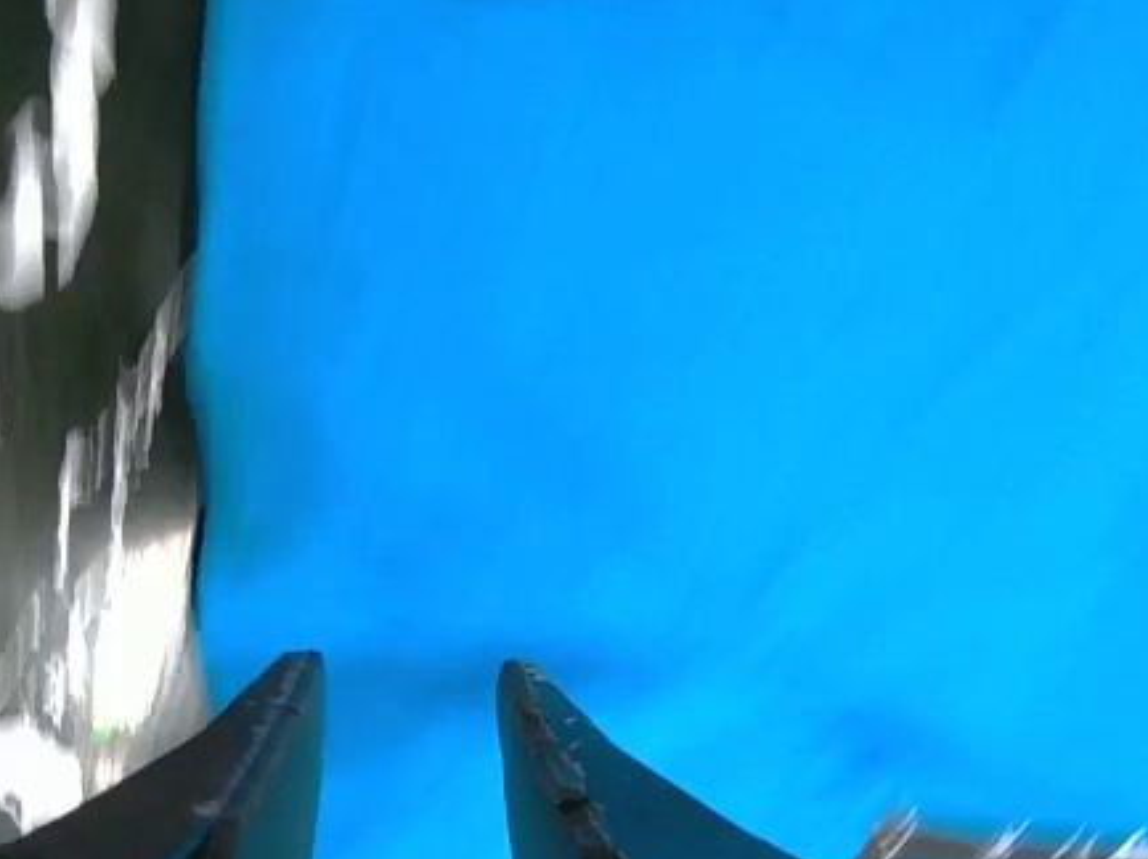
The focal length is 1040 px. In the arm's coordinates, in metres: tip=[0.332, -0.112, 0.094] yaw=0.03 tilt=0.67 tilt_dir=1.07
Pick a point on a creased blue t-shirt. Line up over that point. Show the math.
Creased blue t-shirt: pixel (733, 308)
Spot straight below the gripper: (274, 543)
Gap right in the picture ≈ 0.113 m
Gap up in the picture ≈ 0.047 m
Picture right, in the arm's axes = (cos(yaw), sin(yaw)) = (cos(0.03), sin(0.03)) = (1.000, 0.030)
Picture up, in the arm's axes = (-sin(yaw), cos(yaw)) = (-0.030, 1.000)
Move = gap right × picture right + gap up × picture up = 0.113 × (1.000, 0.030) + 0.047 × (-0.030, 1.000) = (0.112, 0.050) m
Goal = tip + move = (0.332, -0.112) + (0.112, 0.050) = (0.444, -0.062) m
Distance to move = √(0.112² + 0.050²) = 0.123 m
Lined up before moving (within 0.02 m)? 0.123 ≥ 0.02, so no
